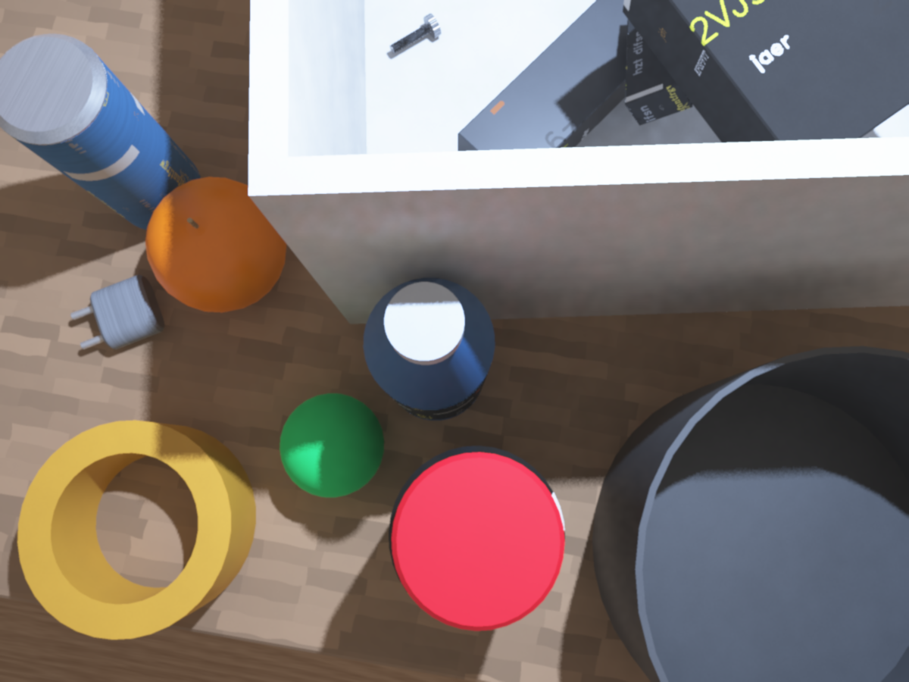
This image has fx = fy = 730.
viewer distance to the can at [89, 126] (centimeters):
33
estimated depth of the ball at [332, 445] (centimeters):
38
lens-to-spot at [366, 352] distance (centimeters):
32
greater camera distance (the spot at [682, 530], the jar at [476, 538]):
spot at [682, 530]
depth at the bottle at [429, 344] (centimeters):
27
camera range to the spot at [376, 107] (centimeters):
46
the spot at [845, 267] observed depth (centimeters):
34
